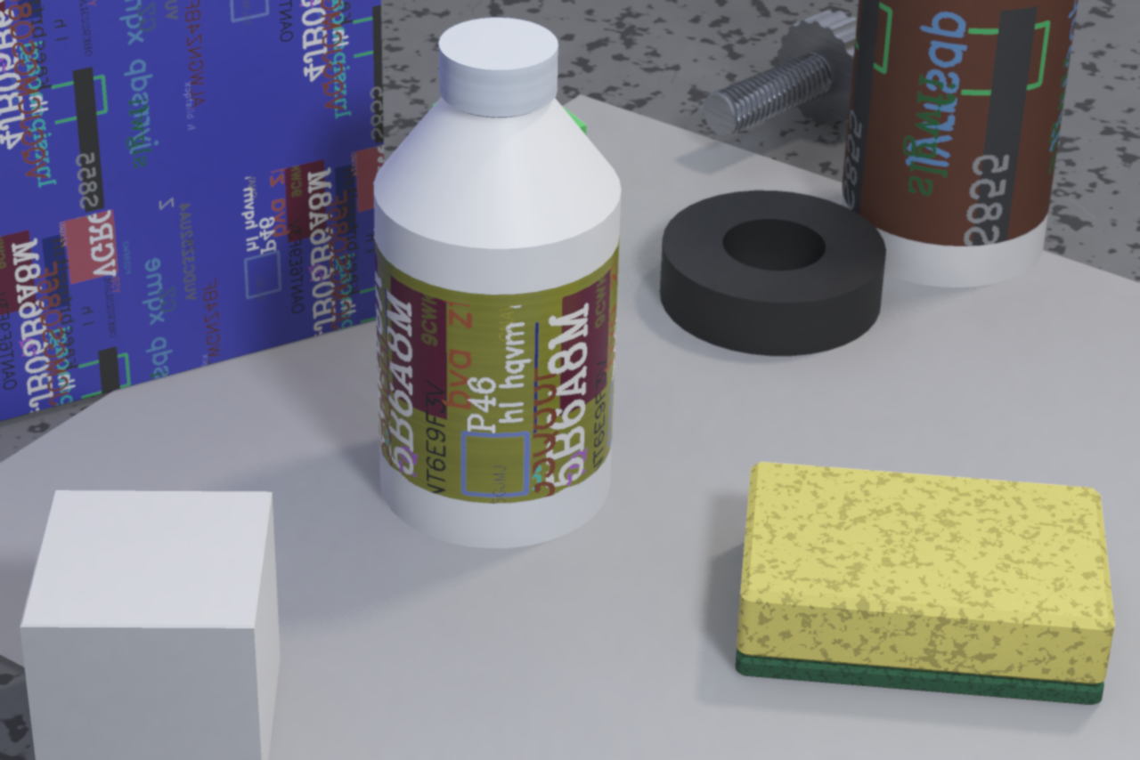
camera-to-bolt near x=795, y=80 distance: 0.891 meters
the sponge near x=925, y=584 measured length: 0.092 meters
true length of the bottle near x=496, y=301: 0.143 meters
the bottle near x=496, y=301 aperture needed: 0.063 meters
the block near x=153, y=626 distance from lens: 0.591 meters
